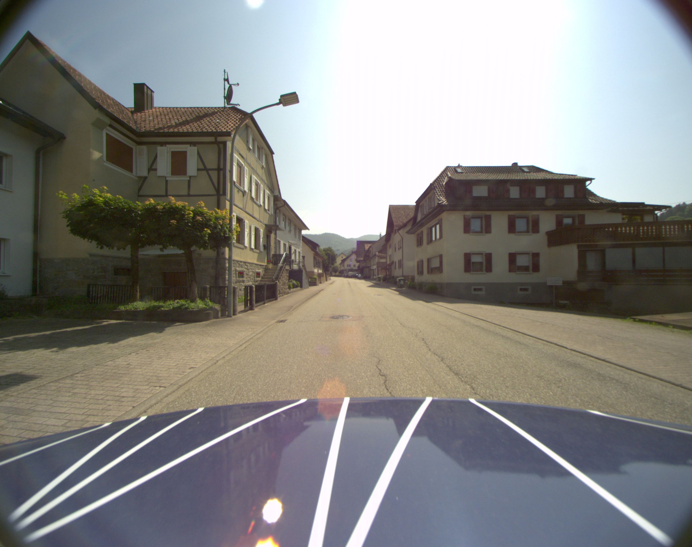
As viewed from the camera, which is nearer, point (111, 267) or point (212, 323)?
point (212, 323)

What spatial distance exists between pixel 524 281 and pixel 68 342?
78.3 ft

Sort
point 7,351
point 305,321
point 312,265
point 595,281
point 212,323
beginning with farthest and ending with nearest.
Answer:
point 312,265 → point 595,281 → point 305,321 → point 212,323 → point 7,351

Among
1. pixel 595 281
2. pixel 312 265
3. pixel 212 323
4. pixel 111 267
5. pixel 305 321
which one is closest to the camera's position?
pixel 212 323

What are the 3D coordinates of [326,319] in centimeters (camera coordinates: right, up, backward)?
(-78, -159, -907)

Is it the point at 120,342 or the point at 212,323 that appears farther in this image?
the point at 212,323

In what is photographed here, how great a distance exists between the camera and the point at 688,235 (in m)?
15.4

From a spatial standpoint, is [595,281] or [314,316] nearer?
[314,316]

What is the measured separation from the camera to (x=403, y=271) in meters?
33.6

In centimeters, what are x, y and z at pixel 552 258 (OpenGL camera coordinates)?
(1564, 132, -1854)

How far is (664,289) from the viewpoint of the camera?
13.7 metres

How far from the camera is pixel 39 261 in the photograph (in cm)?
898

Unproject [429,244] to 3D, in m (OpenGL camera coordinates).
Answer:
(7.66, 2.95, -22.75)

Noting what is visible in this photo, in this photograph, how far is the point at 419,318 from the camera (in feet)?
30.0

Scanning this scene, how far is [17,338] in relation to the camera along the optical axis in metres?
5.62

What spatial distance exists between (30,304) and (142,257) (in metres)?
3.23

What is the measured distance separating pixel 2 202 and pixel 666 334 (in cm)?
2341

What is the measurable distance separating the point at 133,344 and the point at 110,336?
1.17m

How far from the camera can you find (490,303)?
49.4ft

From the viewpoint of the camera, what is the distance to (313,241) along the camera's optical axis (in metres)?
41.6

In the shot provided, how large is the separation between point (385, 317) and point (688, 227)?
21528mm

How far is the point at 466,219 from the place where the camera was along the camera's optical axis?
18734 millimetres

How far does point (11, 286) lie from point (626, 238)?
102 ft
